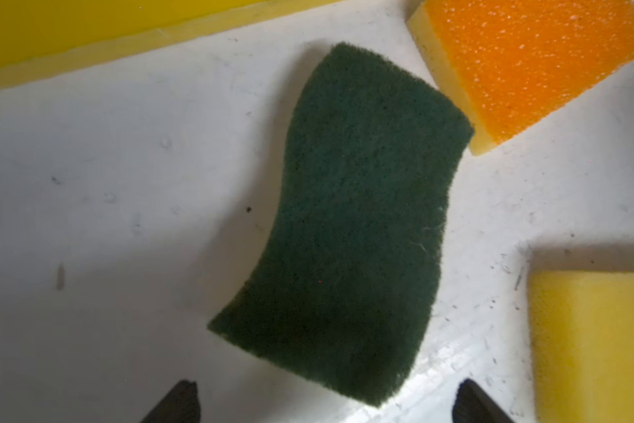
To grasp the wavy dark-green-on-yellow sponge, the gripper must open about 0.065 metres.
The longest measurement of the wavy dark-green-on-yellow sponge is around 0.113 metres.
